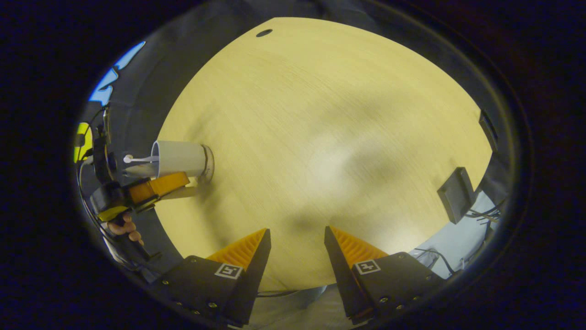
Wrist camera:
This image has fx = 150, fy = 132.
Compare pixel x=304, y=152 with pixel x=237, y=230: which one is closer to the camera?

pixel x=304, y=152

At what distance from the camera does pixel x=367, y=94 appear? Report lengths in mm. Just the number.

180

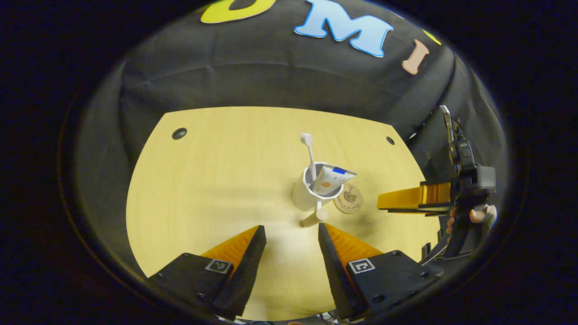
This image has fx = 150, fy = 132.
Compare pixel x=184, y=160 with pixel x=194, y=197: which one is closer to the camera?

pixel x=194, y=197

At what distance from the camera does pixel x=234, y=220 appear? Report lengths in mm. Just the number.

272

